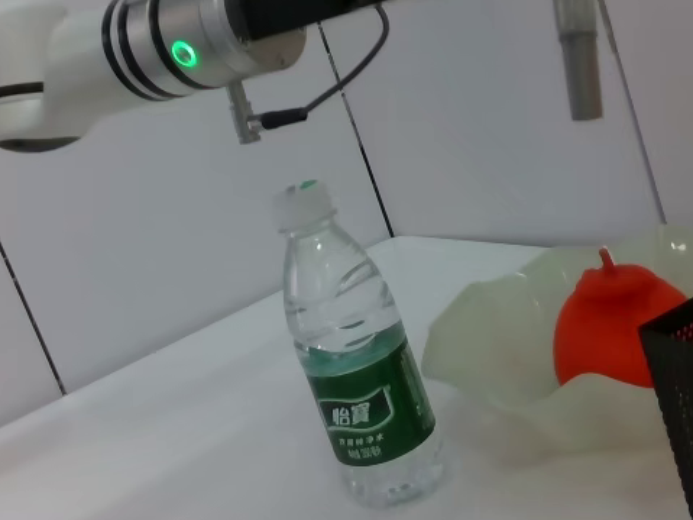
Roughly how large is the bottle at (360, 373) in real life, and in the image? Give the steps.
True size ≈ 17.8 cm
Opposite edges: (298, 186), (404, 501)
Size in the image = √((404 − 298)² + (501 − 186)²) = 332 px
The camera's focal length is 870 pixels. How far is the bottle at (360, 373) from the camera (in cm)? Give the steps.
Depth = focal length × true size ÷ size in the image = 870 × 17.8 ÷ 332 = 46.6 cm
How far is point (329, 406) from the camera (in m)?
0.464
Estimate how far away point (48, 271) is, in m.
0.871
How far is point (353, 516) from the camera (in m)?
0.477
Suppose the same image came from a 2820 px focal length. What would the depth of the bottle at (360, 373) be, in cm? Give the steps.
Depth = focal length × true size ÷ size in the image = 2820 × 17.8 ÷ 332 = 151.2 cm
